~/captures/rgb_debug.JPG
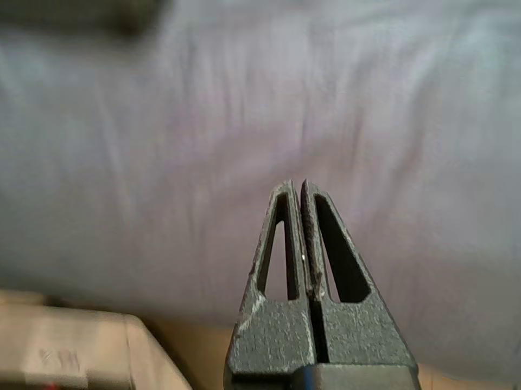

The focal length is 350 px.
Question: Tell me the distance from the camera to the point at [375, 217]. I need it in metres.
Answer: 0.253 metres.

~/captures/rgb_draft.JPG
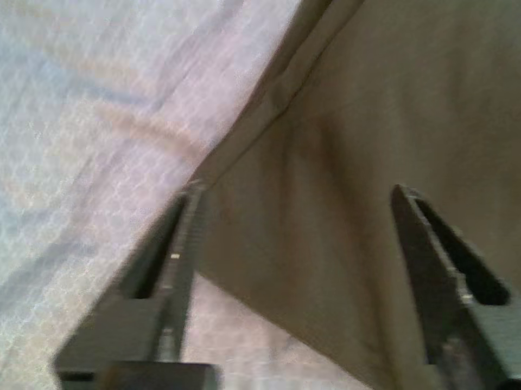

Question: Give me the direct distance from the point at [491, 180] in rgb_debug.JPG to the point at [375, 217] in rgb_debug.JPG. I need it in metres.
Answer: 0.092 metres.

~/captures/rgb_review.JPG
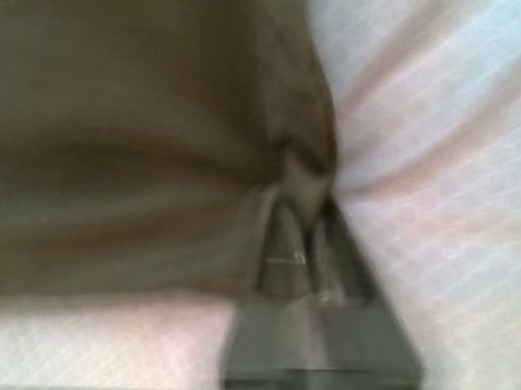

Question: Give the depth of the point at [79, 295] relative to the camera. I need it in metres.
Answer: 0.164 metres.

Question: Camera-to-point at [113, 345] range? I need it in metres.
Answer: 0.158 metres.

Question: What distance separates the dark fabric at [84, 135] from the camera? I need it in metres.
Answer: 0.154 metres.

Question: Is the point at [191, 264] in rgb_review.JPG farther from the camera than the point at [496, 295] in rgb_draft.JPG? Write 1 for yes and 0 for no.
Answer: 1

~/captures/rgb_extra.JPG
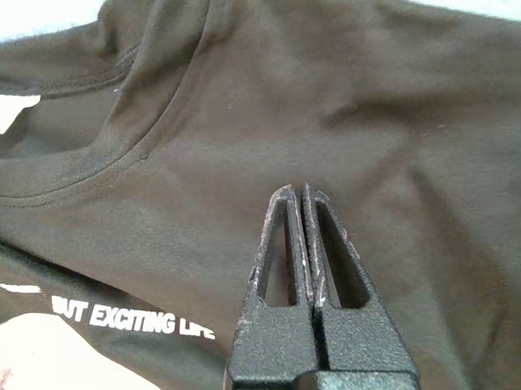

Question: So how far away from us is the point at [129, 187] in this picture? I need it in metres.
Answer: 0.148 metres.

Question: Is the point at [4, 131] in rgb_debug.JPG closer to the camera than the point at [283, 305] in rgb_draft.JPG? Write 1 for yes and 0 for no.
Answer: 0

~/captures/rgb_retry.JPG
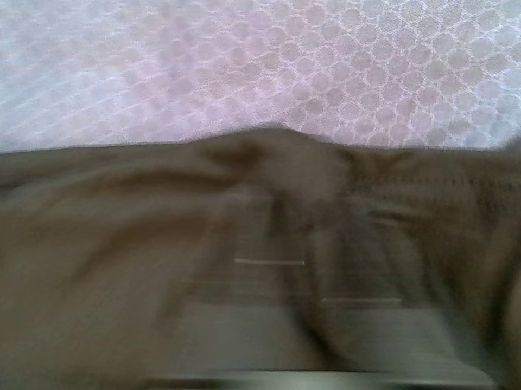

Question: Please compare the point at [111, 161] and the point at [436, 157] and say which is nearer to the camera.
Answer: The point at [436, 157].

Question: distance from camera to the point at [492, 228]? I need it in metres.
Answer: 0.141 metres.

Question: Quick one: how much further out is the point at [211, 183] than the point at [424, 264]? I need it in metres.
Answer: 0.023 metres.

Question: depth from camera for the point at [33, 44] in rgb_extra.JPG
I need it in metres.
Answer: 0.155 metres.

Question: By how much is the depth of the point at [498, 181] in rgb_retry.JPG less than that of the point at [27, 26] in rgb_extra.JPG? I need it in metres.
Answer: 0.021 metres.

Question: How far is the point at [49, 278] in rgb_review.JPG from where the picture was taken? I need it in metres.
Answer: 0.167 metres.

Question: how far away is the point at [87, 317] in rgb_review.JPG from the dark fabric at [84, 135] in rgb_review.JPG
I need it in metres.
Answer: 0.083 metres.

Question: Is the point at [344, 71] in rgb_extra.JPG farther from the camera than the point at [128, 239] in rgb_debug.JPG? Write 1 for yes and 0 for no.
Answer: 0

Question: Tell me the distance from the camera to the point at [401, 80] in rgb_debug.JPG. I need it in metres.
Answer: 0.297 metres.

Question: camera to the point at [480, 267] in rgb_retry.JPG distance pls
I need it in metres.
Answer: 0.142 metres.

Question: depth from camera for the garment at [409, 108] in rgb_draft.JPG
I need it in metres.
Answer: 0.146 metres.

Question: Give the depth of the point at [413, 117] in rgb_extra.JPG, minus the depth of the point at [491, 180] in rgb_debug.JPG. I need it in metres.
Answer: -0.128 metres.

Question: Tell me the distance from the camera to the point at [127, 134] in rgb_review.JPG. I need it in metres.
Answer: 0.149 metres.

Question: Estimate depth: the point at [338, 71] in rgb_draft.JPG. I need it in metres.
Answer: 0.145 metres.

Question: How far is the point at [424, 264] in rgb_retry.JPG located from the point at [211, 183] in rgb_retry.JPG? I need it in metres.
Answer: 0.102 metres.

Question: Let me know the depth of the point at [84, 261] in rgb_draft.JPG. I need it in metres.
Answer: 0.154 metres.

